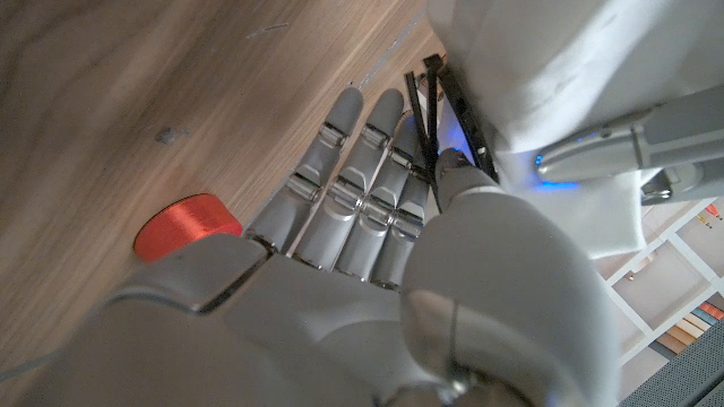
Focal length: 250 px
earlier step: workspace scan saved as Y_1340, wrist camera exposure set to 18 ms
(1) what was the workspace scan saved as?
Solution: the workspace scan was saved as Y_1340.
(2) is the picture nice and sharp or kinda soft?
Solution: it's a bit soft and grainy, though the main shapes are still easy to make out.
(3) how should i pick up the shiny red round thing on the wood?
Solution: grip it gently around its sides so it doesn't roll away or get squashed.
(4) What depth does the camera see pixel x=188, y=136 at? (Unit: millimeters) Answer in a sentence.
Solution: I'd estimate 200mm.
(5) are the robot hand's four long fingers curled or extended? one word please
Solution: extended
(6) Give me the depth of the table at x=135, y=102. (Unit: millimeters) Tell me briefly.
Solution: Approximately 153mm.
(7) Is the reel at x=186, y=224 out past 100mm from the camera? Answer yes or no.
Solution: Yes.
